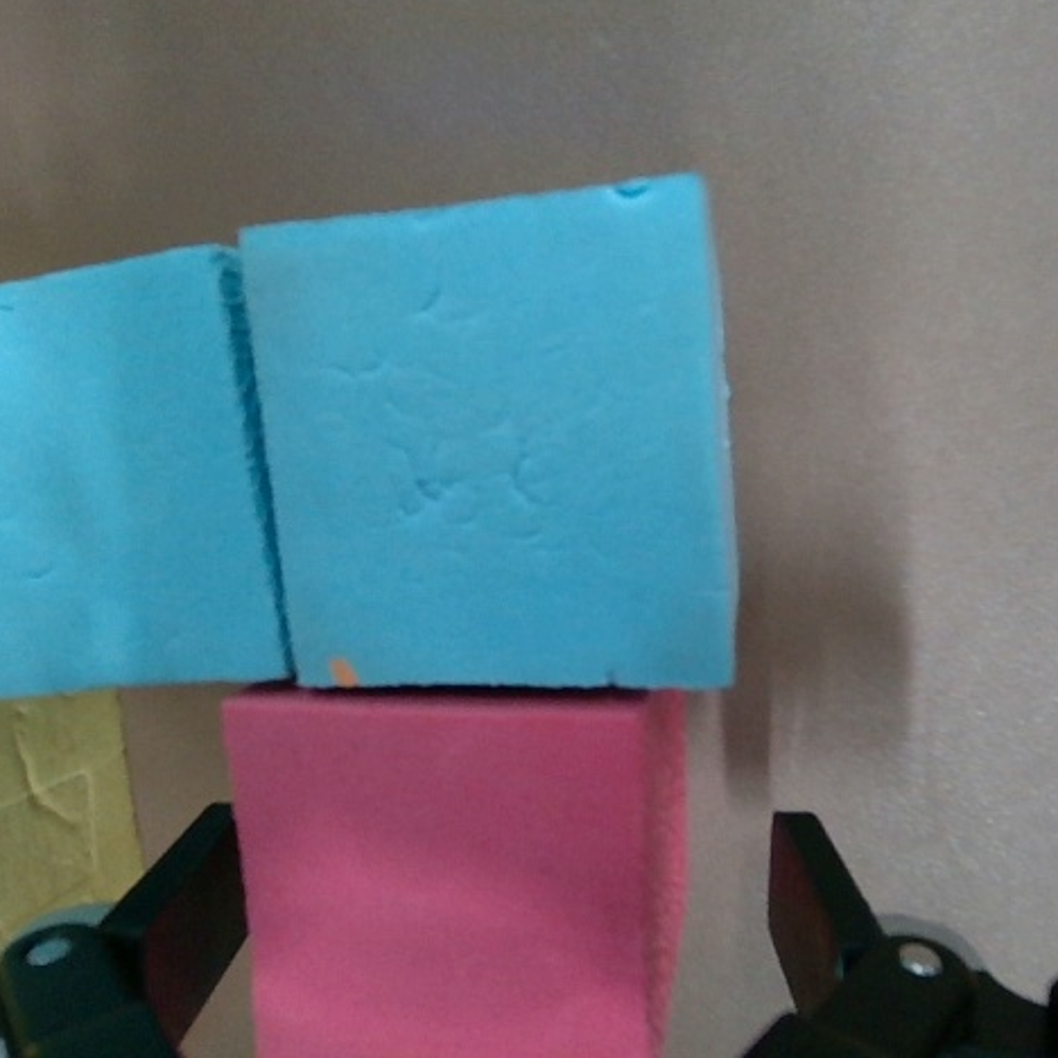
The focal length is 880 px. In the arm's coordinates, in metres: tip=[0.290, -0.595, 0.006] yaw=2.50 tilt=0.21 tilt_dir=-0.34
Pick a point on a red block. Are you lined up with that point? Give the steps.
Red block: pixel (451, 866)
Going straight down, the gripper lands at: (514, 856)
Gap right in the picture: about 0.004 m
Gap up in the picture: about 0.024 m
Picture right, in the arm's axes = (cos(yaw), sin(yaw)) = (cos(2.50), sin(2.50)) = (-0.801, 0.598)
Picture up, in the arm's axes = (-sin(yaw), cos(yaw)) = (-0.598, -0.801)
Move = gap right * picture right + gap up * picture up = 0.004 * (-0.801, 0.598) + 0.024 * (-0.598, -0.801) = (-0.018, -0.017) m
Goal = tip + move = (0.290, -0.595) + (-0.018, -0.017) = (0.272, -0.612) m
Length of the move = sqrt((-0.018)^2 + (-0.017)^2) = 0.025 m
Lined up (within 0.02 m)? 0.025 >= 0.02, so no
